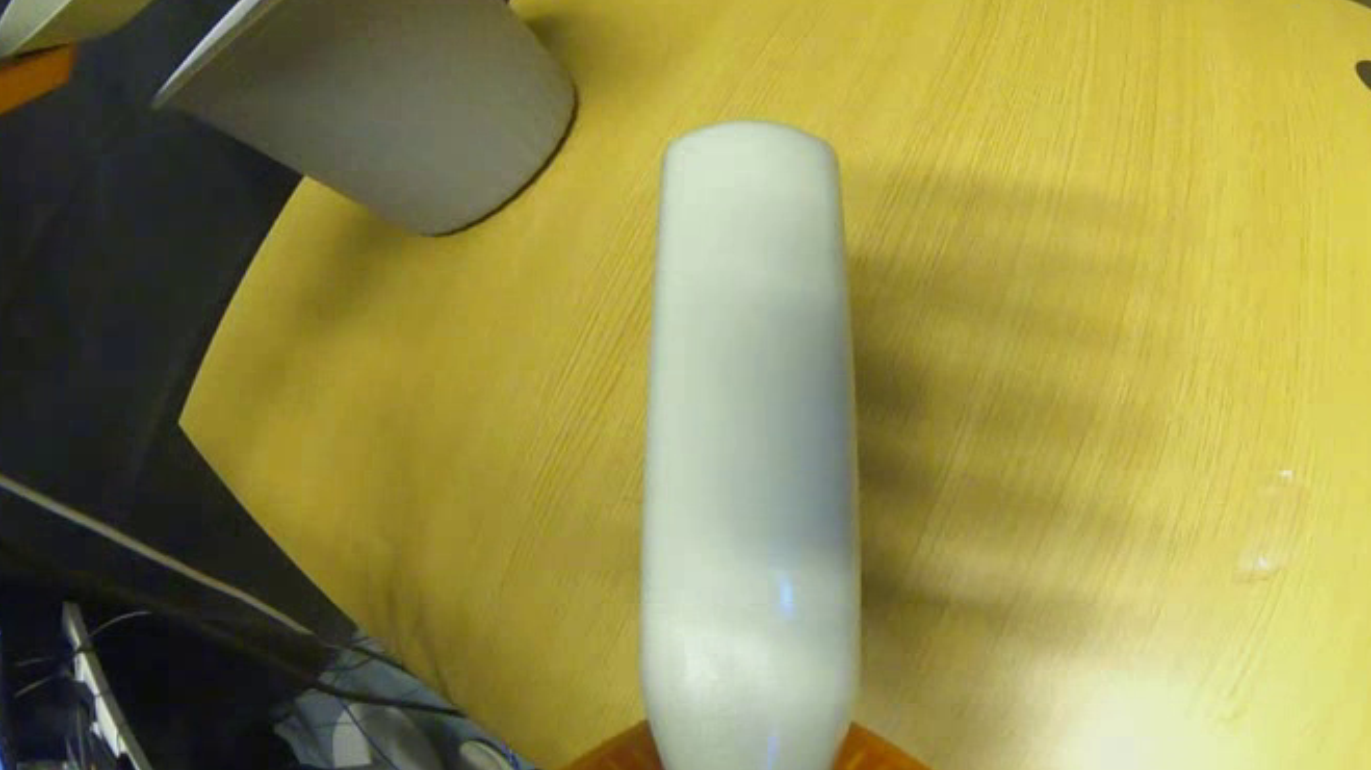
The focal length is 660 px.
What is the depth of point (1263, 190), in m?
0.221
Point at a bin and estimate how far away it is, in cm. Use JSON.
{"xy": [381, 90], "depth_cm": 27.2}
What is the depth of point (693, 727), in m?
0.093
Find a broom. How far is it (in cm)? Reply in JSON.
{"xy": [749, 504], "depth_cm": 9.8}
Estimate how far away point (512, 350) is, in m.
0.359
